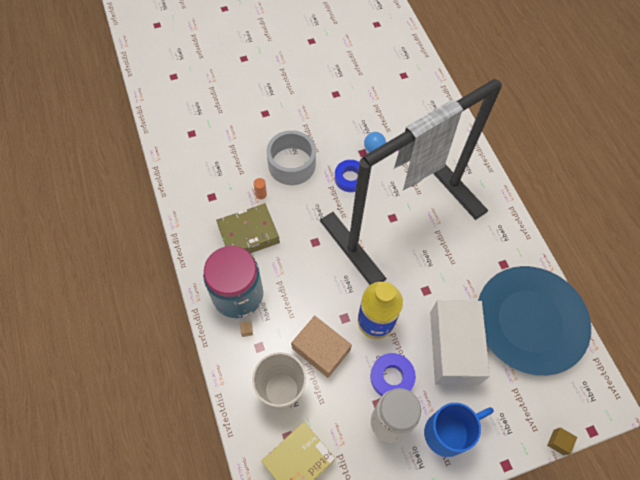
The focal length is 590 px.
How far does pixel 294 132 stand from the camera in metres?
1.101

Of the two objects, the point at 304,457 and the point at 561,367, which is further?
the point at 561,367

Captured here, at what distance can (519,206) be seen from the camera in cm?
109.6

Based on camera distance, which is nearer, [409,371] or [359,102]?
[409,371]

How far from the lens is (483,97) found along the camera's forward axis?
2.758ft

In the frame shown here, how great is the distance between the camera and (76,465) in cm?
169.6

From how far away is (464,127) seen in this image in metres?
1.171

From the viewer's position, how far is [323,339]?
94.2 cm

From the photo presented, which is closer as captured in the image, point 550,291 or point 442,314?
point 442,314

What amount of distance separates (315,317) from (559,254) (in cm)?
133.5

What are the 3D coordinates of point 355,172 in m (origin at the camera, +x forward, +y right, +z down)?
(1.120, 0.067, -0.128)

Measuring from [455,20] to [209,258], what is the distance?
1.956 m

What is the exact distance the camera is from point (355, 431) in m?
0.919

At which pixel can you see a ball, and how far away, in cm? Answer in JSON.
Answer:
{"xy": [374, 141], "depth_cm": 110.5}

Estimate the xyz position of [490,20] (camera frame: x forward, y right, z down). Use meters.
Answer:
(2.466, 0.713, -0.917)

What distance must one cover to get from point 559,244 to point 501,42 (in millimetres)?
915

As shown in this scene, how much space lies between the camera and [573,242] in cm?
202.7

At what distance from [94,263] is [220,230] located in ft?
3.611
